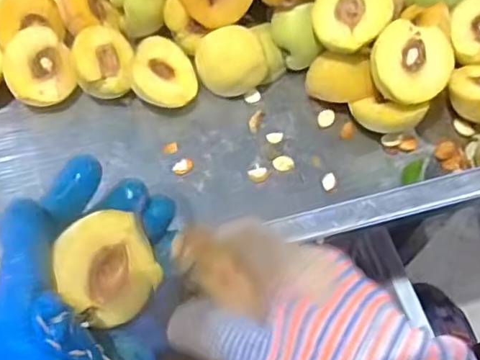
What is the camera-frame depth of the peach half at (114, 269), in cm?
28.4
